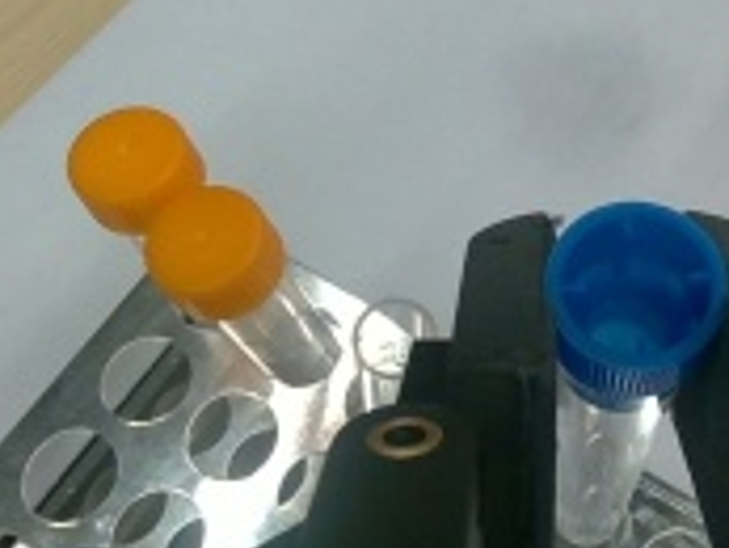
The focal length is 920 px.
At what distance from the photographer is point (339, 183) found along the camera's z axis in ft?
1.000

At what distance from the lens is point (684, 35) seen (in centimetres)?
31.1

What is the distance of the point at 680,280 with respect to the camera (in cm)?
8.9

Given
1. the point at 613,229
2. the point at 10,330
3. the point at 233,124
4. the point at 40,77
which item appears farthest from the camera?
the point at 40,77

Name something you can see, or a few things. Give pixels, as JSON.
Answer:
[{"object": "blue-capped tube", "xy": [621, 360]}]

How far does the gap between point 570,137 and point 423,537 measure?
0.837ft

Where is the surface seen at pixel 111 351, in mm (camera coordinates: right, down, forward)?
(-53, 16, 210)

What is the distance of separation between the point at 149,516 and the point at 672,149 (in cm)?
19.6

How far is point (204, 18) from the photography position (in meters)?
0.339

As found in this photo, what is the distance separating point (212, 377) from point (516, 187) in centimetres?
13.2

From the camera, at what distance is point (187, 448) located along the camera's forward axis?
19.9 centimetres

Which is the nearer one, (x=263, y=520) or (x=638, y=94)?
(x=263, y=520)

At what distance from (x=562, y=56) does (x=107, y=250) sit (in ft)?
0.537

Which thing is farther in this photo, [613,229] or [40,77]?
[40,77]

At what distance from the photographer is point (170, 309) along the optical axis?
0.212 meters

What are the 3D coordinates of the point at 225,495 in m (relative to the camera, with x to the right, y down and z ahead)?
(-0.027, 0.044, 0.194)

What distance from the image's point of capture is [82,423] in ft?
0.670

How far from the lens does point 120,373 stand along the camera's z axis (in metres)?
0.208
